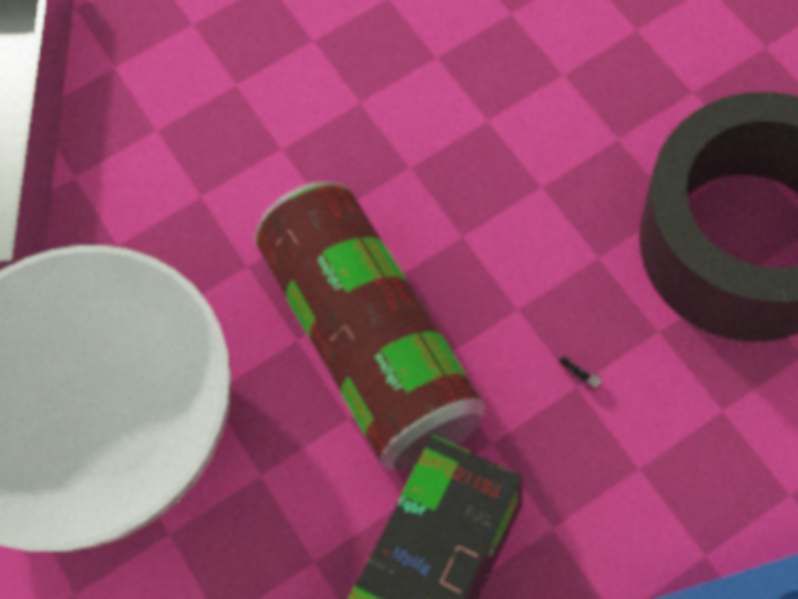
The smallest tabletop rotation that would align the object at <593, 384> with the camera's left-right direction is 41°.
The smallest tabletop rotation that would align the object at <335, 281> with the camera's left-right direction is 61°.
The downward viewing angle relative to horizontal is 65°.
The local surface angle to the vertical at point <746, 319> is 0°.
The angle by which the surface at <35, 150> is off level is 89°.
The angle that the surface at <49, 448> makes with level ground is 7°.
